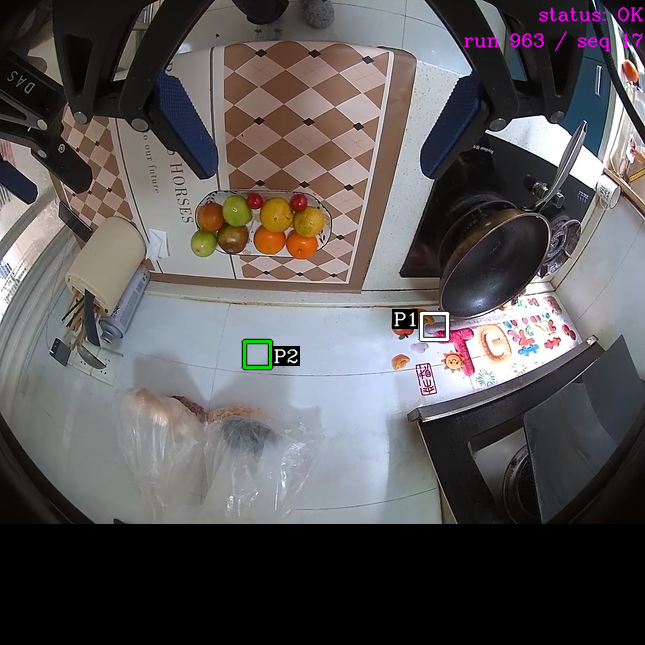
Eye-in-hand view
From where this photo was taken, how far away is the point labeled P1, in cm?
The camera is 59 centimeters from the point labeled P1.
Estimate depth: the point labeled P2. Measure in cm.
It's roughly 51 centimeters from the lens.
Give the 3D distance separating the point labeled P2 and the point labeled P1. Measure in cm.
That's roughly 45 centimeters.
